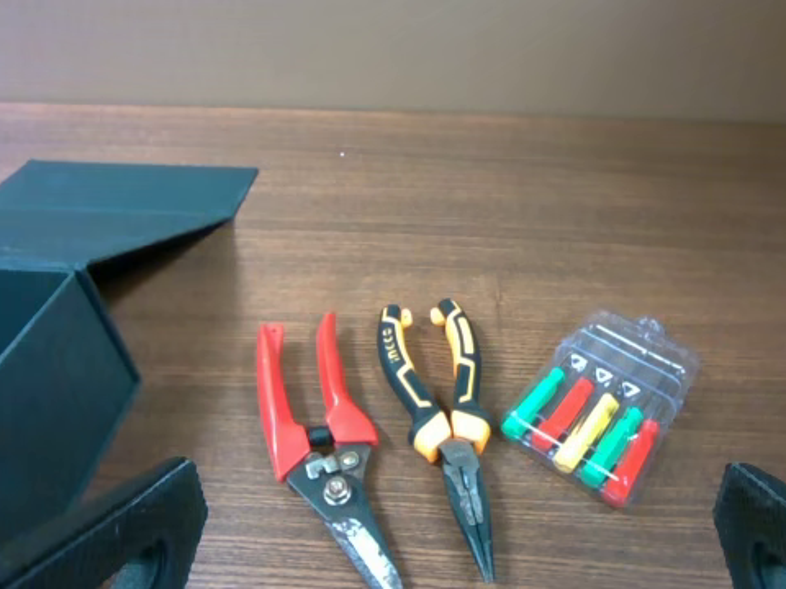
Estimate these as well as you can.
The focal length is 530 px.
The lid would end up on which side, left or right, if the picture were turned through 360°?
left
Going by the picture, should the lid be shifted right or left to make it less off-centre?
right
